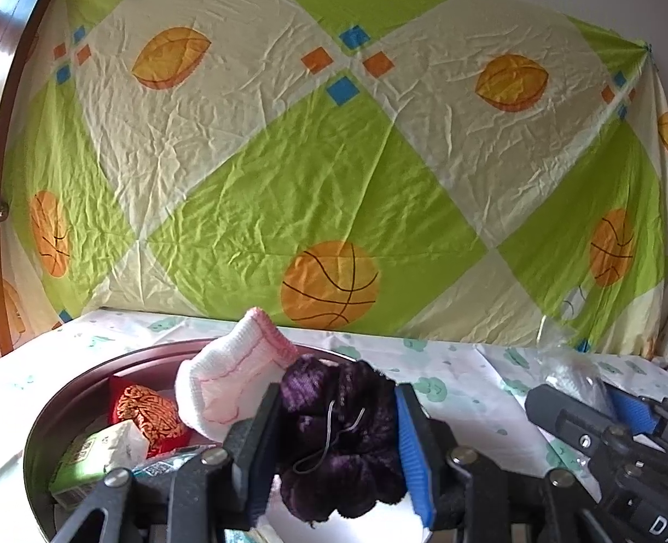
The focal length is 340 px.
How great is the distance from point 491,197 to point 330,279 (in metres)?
0.28

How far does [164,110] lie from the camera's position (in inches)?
17.41

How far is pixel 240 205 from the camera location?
47.3 centimetres

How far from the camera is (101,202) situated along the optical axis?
466mm

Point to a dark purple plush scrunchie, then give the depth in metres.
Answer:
(344, 438), 0.098 metres

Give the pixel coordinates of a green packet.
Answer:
(81, 462)

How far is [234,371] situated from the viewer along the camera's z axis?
19.5cm

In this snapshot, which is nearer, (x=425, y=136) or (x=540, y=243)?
(x=425, y=136)

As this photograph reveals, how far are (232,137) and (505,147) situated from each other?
41.7cm

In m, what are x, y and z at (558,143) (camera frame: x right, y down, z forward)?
(0.381, -0.233, 0.450)

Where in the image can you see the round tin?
(35, 460)

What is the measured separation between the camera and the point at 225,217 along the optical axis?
0.48m

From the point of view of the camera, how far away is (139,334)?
17.73 inches

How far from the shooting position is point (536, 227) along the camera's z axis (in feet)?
1.59

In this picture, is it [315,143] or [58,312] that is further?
[58,312]

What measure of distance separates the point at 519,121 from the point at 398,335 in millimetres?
416

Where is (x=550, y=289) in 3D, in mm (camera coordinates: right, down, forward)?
(393, 22, 518)

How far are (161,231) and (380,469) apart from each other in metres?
0.50

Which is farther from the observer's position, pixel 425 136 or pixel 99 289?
pixel 99 289

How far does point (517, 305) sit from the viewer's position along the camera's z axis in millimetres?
528
